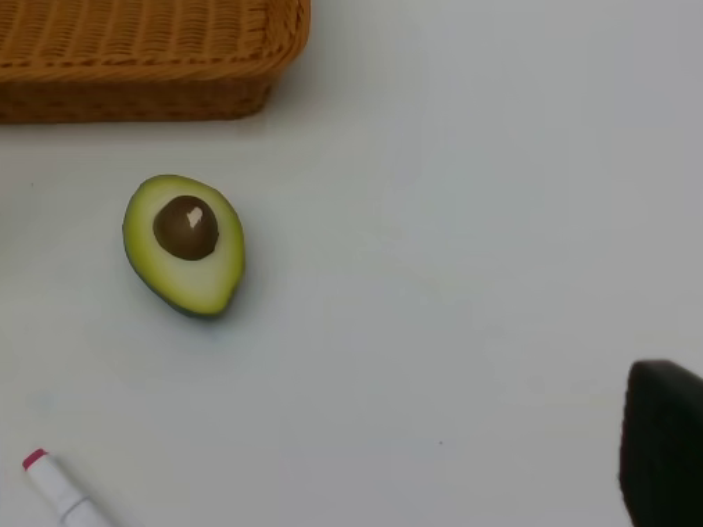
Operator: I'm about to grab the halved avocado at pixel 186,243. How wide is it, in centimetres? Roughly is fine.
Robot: 7 centimetres
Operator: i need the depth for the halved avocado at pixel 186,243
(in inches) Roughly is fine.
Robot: 17 inches
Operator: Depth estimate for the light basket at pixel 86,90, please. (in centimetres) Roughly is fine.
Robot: 53 centimetres
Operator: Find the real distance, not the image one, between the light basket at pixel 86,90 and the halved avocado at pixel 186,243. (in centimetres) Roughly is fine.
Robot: 15 centimetres
